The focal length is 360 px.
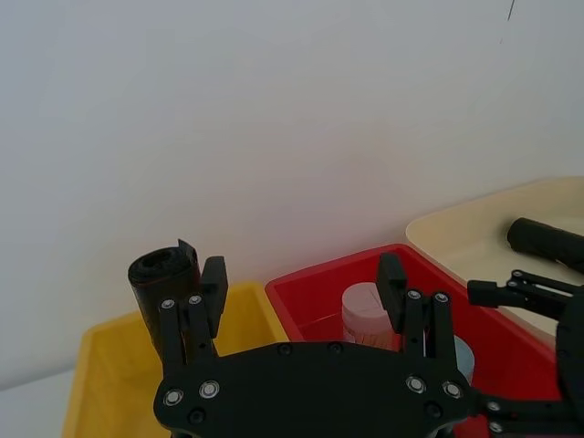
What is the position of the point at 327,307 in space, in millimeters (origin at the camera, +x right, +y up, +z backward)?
(43, -103, -427)

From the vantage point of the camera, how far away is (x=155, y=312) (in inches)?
10.30

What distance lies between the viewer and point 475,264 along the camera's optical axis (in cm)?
49.8

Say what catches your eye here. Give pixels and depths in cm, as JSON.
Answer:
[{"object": "garbage bag", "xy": [548, 242], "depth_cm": 48.2}]

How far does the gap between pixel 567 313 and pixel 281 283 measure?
0.264m

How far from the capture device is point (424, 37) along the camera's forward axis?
374mm

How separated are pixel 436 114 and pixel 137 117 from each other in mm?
331

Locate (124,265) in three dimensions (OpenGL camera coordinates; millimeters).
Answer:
(-170, -46, -365)

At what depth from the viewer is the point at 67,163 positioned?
0.305m

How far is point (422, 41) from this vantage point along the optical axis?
37.5cm

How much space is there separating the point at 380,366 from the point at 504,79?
459 millimetres

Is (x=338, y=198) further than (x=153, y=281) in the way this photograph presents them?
Yes

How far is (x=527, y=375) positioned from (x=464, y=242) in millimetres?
253

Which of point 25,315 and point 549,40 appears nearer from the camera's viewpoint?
point 25,315

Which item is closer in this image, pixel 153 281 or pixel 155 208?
pixel 153 281

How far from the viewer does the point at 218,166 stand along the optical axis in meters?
0.353

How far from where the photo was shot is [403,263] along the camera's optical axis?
433mm

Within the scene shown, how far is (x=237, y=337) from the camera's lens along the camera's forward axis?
1.324ft
